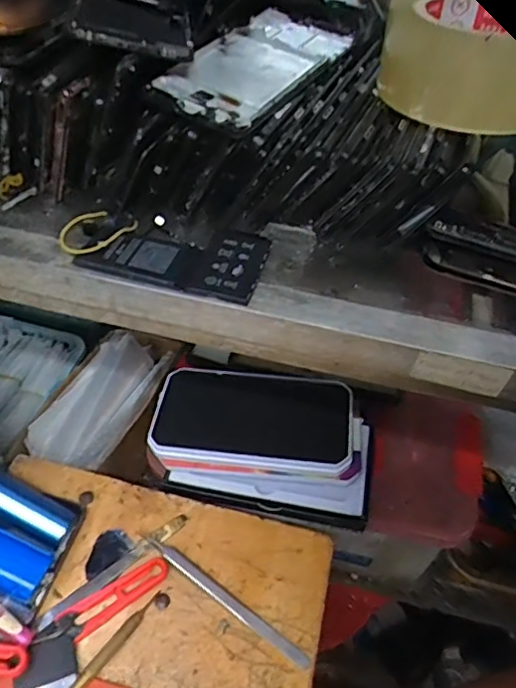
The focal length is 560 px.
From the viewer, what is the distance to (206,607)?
0.418m

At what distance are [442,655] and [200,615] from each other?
0.614 meters

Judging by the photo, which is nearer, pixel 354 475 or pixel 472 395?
pixel 472 395

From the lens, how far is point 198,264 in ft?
1.072

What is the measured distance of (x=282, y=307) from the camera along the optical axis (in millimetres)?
312

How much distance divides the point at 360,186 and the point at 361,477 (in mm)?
264

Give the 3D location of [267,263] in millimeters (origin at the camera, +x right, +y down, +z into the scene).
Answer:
(6, -48, 335)

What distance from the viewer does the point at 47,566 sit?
408 mm

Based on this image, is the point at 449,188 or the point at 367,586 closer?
the point at 449,188

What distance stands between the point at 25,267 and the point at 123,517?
0.231 meters

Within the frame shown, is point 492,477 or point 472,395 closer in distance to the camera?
point 472,395

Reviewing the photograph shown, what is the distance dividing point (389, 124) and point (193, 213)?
0.424 ft

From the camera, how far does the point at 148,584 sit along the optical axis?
426mm

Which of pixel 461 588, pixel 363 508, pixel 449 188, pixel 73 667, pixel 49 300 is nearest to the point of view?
pixel 449 188

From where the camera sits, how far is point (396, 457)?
56.2 cm

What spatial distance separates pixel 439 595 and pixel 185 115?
0.545 meters

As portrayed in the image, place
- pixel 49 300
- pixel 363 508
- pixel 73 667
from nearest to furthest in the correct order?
pixel 49 300 → pixel 73 667 → pixel 363 508

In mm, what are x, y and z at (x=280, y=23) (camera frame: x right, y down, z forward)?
(16, -218, 376)

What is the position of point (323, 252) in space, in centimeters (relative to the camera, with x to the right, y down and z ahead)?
(4.1, -5.7, 34.8)

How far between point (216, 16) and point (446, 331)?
0.241 m

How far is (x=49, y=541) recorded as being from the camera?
42.6 cm

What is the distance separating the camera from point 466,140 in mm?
310

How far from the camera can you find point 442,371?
0.306 m
